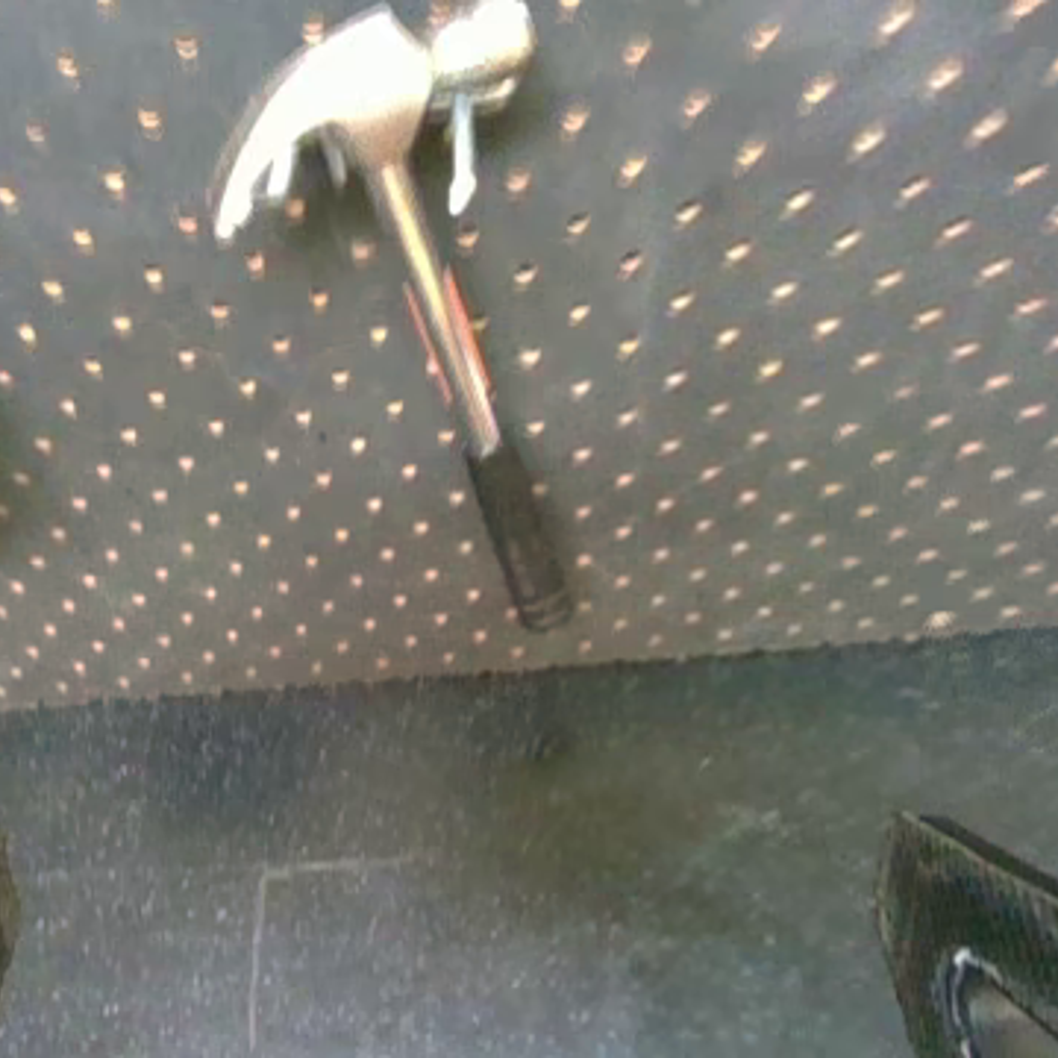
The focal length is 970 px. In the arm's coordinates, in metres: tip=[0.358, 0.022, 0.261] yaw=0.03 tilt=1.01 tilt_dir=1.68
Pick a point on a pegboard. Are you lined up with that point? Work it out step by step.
Pegboard: at (1038, 327)
Going straight down, the gripper lands at: (547, 1003)
Offset right in the image ≈ 0.139 m
Offset up in the image ≈ 0.151 m
Image right, in the arm's axes = (cos(yaw), sin(yaw)) = (cos(0.03), sin(0.03)) = (1.000, 0.030)
Image up, in the arm's axes = (-sin(yaw), cos(yaw)) = (-0.030, 1.000)
Move = offset right × image right + offset up × image up = 0.139 × (1.000, 0.030) + 0.151 × (-0.030, 1.000) = (0.134, 0.155) m
New position = tip + move = (0.358, 0.022) + (0.134, 0.155) = (0.492, 0.177) m
Distance to move = √(0.134² + 0.155²) = 0.205 m
Lined up (within 0.02 m)? 0.205 ≥ 0.02, so no
